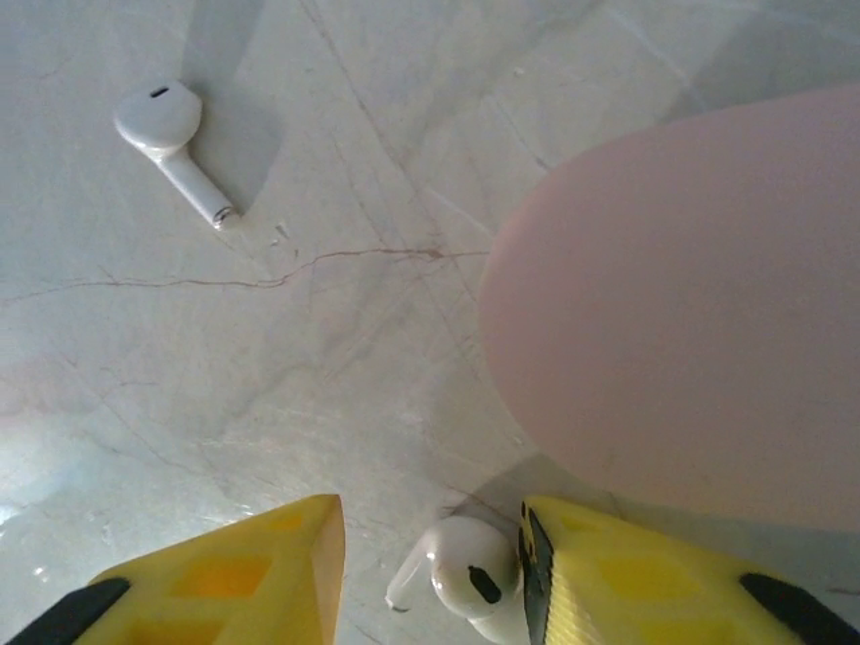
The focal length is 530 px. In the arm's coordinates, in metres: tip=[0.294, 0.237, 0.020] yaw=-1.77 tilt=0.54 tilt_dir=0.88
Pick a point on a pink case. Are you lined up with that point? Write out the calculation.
Pink case: at (685, 324)
Spot straight below the gripper: (454, 498)
Offset right in the image ≈ 0.037 m
Offset up in the image ≈ 0.042 m
Image right, in the arm's axes = (cos(yaw), sin(yaw)) = (cos(-1.77), sin(-1.77)) = (-0.198, -0.980)
Image up, in the arm's axes = (-sin(yaw), cos(yaw)) = (0.980, -0.198)
Move = offset right · image right + offset up · image up = 0.037 · (-0.198, -0.980) + 0.042 · (0.980, -0.198) = (0.034, -0.045) m
Target = tip + move = (0.294, 0.237) + (0.034, -0.045) = (0.328, 0.192) m
Distance to move = √(0.034² + (-0.045)²) = 0.056 m
Lined up (within 0.02 m)? 0.056 ≥ 0.02, so no
